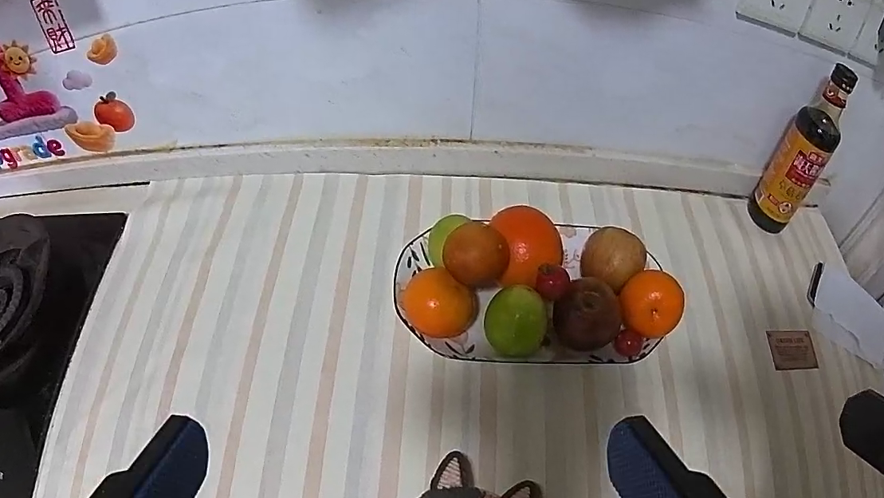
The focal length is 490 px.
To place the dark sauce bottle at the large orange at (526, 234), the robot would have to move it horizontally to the left in the image.
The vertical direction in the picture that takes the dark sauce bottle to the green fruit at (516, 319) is down.
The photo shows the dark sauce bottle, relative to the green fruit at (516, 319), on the right.
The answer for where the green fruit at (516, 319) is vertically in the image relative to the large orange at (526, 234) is down.
